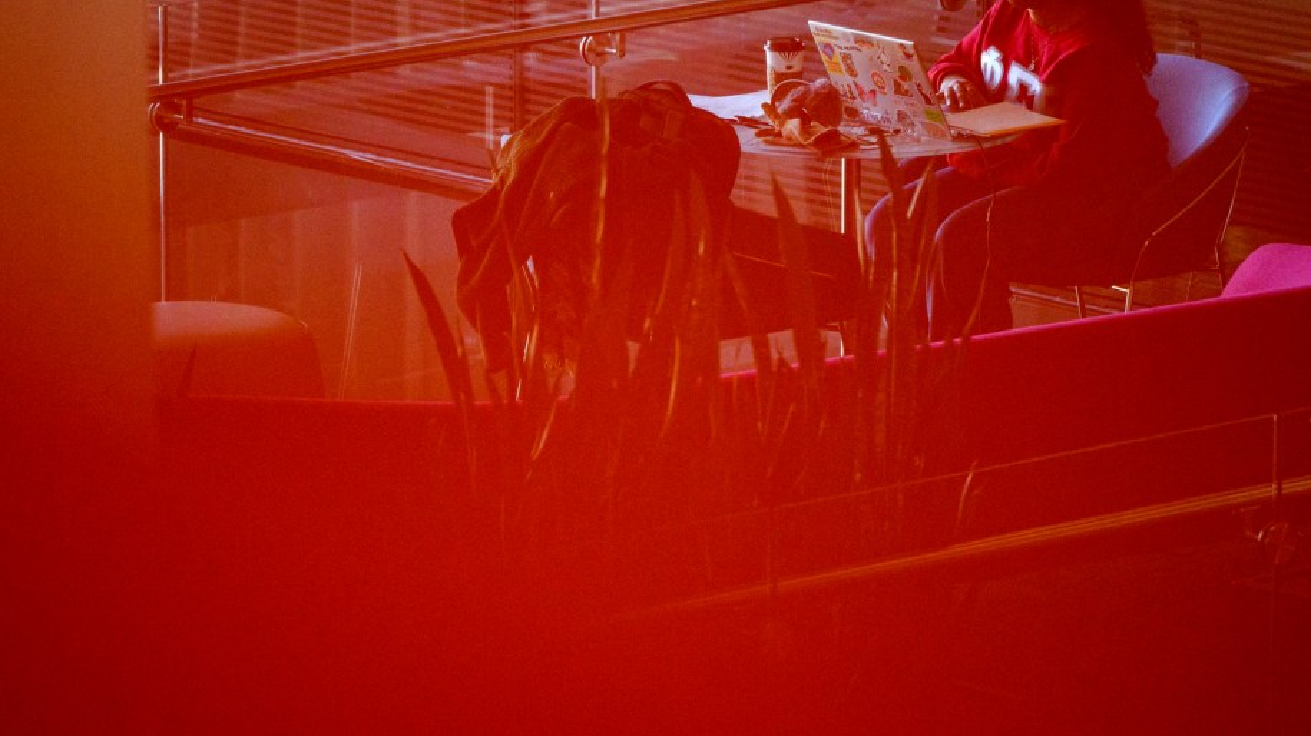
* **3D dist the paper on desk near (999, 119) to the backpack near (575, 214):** 1.5 m
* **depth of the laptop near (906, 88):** 4.1 m
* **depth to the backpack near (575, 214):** 2.9 m
